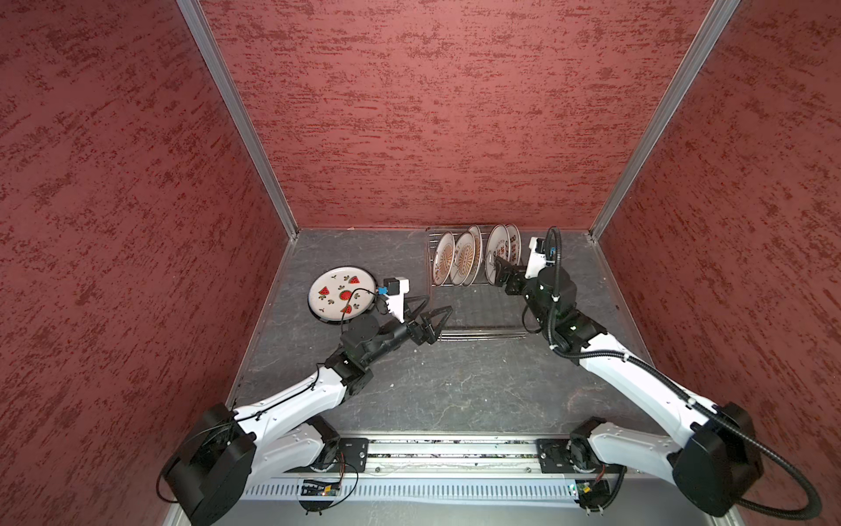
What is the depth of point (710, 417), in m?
0.419
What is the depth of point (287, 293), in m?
1.060
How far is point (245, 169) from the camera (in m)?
0.977
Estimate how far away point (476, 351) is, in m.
0.932
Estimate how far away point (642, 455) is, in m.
0.528
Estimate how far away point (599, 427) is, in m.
0.656
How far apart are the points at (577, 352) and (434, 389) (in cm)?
42.8
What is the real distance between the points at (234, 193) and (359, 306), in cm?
48.6
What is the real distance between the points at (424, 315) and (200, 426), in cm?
38.4
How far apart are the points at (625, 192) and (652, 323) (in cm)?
45.6
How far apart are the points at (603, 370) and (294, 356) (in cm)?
78.9
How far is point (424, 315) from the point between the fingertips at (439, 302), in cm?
10.1
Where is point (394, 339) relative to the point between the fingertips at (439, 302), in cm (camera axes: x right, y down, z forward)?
-9.6, 6.8, -7.3
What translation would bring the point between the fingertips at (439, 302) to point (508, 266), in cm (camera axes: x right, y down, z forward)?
15.2, -8.3, -3.5
